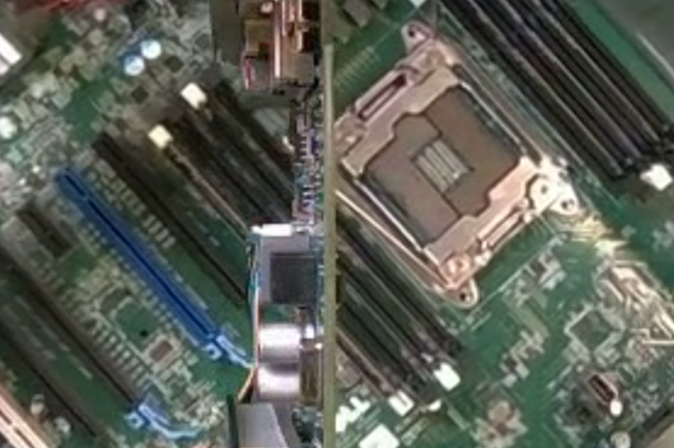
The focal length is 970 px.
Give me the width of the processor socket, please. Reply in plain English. Probably around 81mm.
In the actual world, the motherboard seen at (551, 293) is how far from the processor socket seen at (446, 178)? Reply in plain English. About 63mm.
